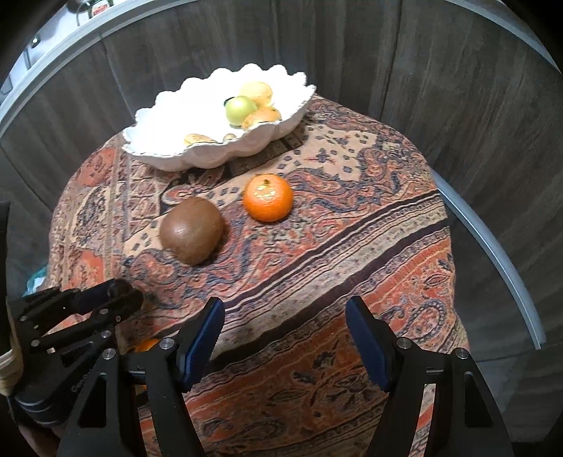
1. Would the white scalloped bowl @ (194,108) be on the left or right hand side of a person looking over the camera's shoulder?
Left.
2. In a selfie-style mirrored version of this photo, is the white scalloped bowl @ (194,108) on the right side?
Yes.
